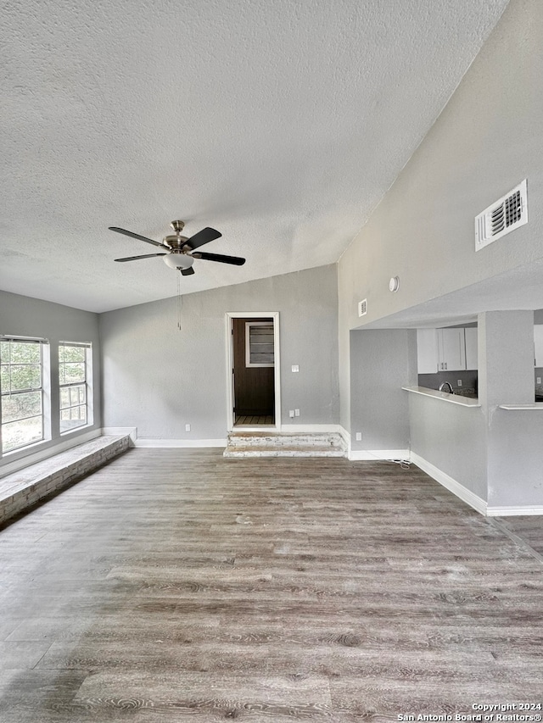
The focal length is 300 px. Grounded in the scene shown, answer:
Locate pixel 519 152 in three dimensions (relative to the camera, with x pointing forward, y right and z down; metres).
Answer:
(1.22, 1.02, -0.86)

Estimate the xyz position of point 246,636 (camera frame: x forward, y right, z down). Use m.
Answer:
(1.69, -0.14, 1.57)

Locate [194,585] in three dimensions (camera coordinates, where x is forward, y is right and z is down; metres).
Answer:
(2.08, -0.54, 1.57)

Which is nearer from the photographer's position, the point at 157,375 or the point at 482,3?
the point at 482,3

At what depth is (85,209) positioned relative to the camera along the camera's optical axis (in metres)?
2.22

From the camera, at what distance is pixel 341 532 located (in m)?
2.69

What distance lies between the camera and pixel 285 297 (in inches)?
206

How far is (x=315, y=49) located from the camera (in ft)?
4.27

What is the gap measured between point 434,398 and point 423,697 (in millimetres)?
2998

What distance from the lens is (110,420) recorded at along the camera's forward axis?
5.40 m

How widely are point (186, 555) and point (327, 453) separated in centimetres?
280

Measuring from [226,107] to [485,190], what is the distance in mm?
1363

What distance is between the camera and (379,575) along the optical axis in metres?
2.15

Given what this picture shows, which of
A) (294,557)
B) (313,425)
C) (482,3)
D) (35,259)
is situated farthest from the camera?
(313,425)

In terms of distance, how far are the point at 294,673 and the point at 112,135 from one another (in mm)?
2929

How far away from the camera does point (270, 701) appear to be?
1.37 metres

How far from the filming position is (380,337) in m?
4.46

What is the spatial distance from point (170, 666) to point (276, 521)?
1.46 meters

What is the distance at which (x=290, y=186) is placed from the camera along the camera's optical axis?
240 cm

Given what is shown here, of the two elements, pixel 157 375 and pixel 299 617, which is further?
pixel 157 375

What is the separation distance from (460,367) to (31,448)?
625 centimetres

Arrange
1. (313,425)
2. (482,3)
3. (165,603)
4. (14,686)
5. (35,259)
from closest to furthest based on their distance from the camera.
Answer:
(482,3), (14,686), (165,603), (35,259), (313,425)
